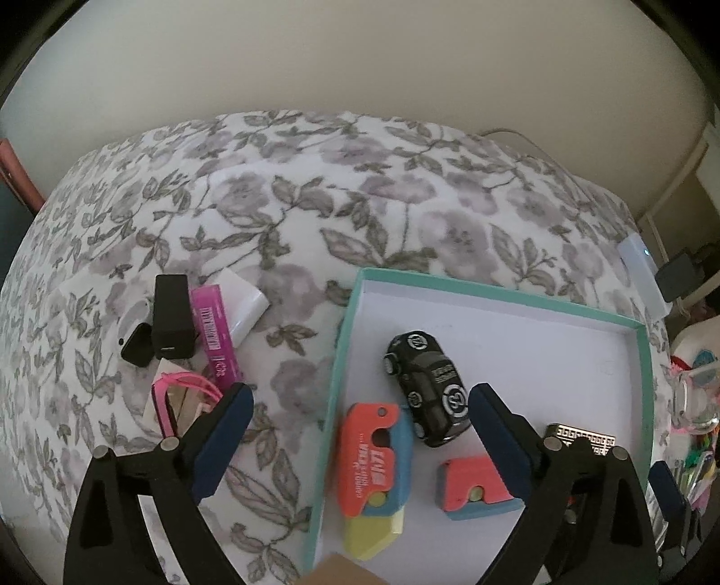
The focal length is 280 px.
To stop the black toy car from being pushed sideways into the white block located at (243,302), which side of the black toy car should a stopper go on, left or right, as the camera sees it? Answer in JSON.

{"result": "left"}

Is it wrong to say the white block located at (243,302) isn't to the right of the black toy car? Answer in JSON.

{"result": "no"}

